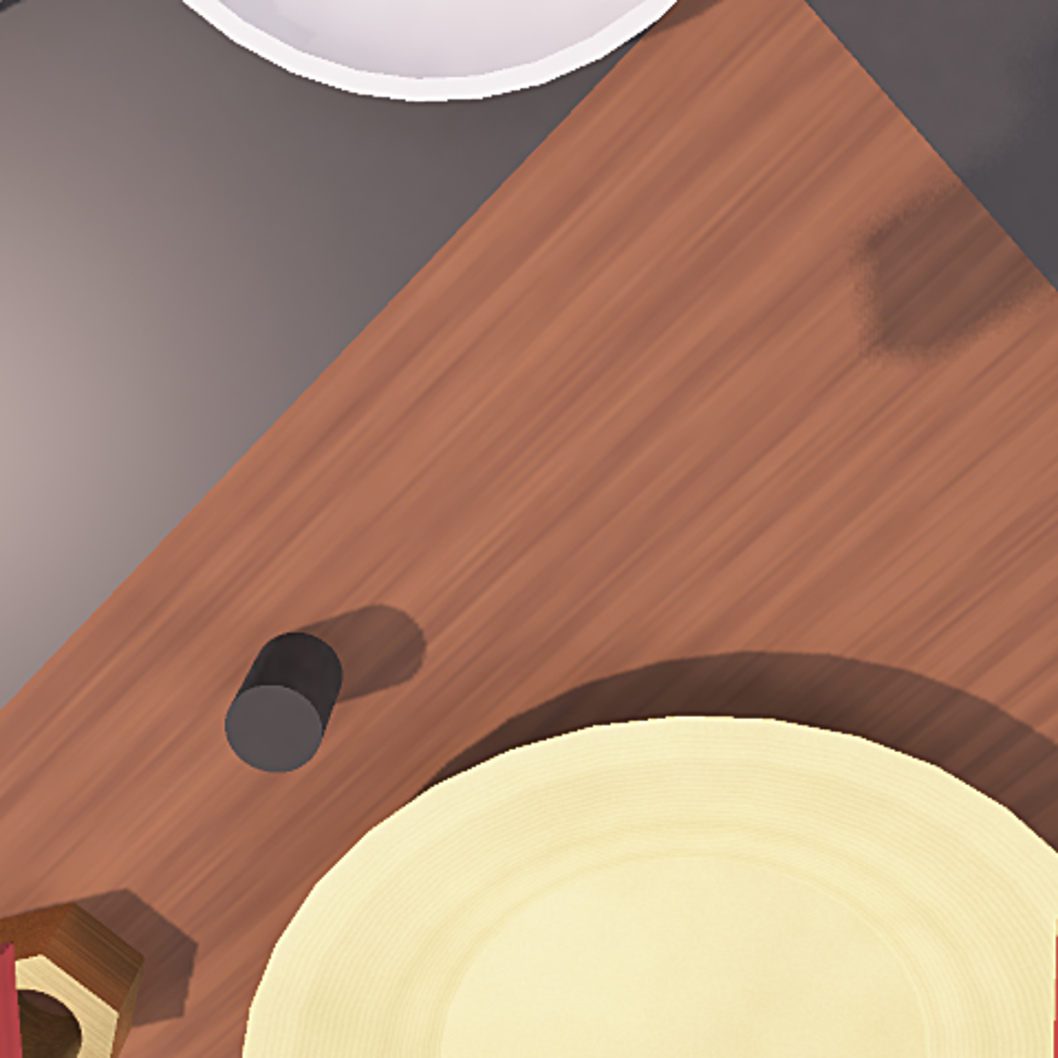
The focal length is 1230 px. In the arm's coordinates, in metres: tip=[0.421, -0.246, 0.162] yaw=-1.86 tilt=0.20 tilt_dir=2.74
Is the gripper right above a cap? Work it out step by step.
Cap: pixel (285, 704)
Spot straight below the gripper: (541, 512)
Error right in the image ≈ -0.044 m
Error up in the image ≈ -0.025 m
Image right, in the arm's axes = (cos(yaw), sin(yaw)) = (cos(-1.86), sin(-1.86)) = (-0.285, -0.958)
Image up, in the arm's axes = (-sin(yaw), cos(yaw)) = (0.958, -0.285)
Move = error right · image right + error up · image up = -0.044 · (-0.285, -0.958) + (-0.025) · (0.958, -0.285) = (-0.011, 0.049) m
New position = tip + move = (0.421, -0.246) + (-0.011, 0.049) = (0.410, -0.197) m
Length of the move = √((-0.011)² + 0.049²) = 0.050 m
Lined up (within 0.02 m)? 0.050 ≥ 0.02, so no
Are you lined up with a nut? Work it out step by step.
Nut: pixel (76, 975)
Spot straight below the gripper: (541, 512)
Error right in the image ≈ -0.089 m
Error up in the image ≈ -0.085 m
Image right, in the arm's axes = (cos(yaw), sin(yaw)) = (cos(-1.86), sin(-1.86)) = (-0.285, -0.958)
Image up, in the arm's axes = (-sin(yaw), cos(yaw)) = (0.958, -0.285)
Move = error right · image right + error up · image up = -0.089 · (-0.285, -0.958) + (-0.085) · (0.958, -0.285) = (-0.056, 0.109) m
New position = tip + move = (0.421, -0.246) + (-0.056, 0.109) = (0.365, -0.137) m
Length of the move = √((-0.056)² + 0.109²) = 0.123 m
Lined up (within 0.02 m)? 0.123 ≥ 0.02, so no
